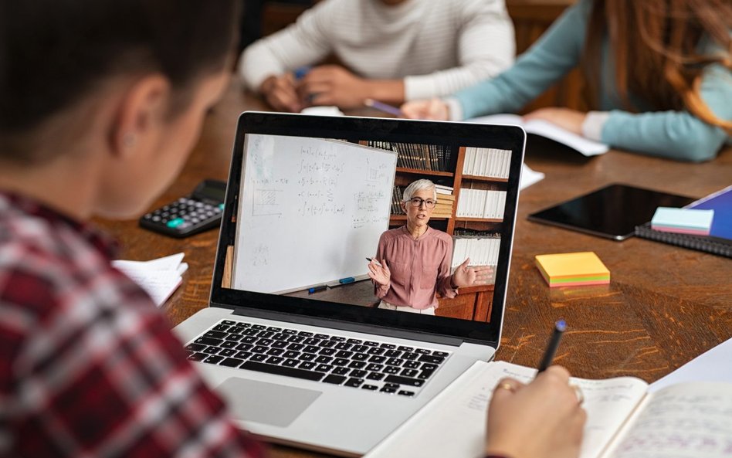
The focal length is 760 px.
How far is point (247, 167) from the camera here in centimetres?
84

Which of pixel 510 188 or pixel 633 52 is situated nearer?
pixel 510 188

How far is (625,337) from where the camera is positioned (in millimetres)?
799

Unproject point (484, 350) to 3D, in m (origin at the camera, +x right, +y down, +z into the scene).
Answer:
(0.11, 0.12, 0.73)

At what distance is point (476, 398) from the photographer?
0.63m

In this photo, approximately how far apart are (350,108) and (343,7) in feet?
1.73

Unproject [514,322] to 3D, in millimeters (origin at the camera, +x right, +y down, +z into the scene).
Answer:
(165, 104, 839)

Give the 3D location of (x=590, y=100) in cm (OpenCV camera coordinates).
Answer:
(57, -32, 191)

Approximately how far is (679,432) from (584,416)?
0.07m

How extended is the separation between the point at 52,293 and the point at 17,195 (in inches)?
3.1

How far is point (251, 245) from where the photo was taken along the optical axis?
32.7 inches

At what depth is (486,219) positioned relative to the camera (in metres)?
0.76

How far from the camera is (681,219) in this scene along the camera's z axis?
1078 millimetres

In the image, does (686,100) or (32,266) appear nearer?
(32,266)

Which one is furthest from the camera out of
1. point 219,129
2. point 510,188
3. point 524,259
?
point 219,129

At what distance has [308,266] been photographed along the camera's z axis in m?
0.81

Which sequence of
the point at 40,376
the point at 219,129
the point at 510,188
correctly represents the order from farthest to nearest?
the point at 219,129 > the point at 510,188 > the point at 40,376

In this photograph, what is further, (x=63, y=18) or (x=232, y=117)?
(x=232, y=117)

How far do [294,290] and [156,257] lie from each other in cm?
30

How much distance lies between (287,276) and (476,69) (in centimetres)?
140

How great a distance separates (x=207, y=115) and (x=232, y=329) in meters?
1.14

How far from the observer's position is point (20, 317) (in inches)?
13.4

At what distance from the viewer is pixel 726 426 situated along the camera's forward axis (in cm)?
55
